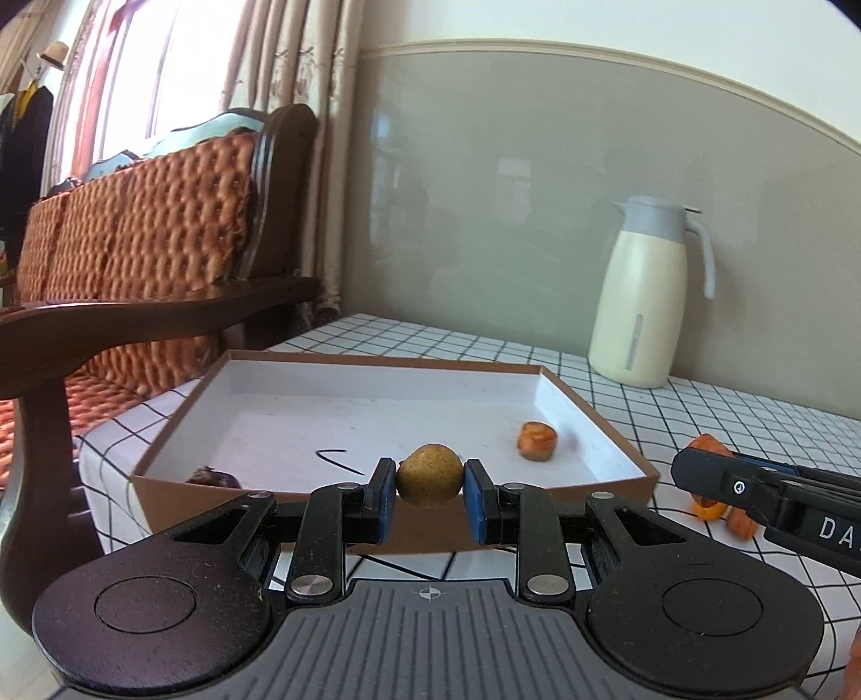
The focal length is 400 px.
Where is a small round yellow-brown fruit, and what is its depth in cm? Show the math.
Pixel: (429, 477)
Opposite edges: (415, 451), (443, 503)
Size in the image = √((443 − 415)² + (503 − 451)²) = 59 px
Actual size ≈ 2.1 cm
Depth = focal length × actual size ÷ size in the image = 400 × 2.1 ÷ 59 = 14.2 cm
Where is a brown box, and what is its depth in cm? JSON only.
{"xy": [282, 421], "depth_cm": 33.7}
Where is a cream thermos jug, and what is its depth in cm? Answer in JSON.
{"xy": [641, 305], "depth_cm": 48.6}
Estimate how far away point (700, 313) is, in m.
0.57
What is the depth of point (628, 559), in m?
0.06
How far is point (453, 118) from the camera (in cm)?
62.0
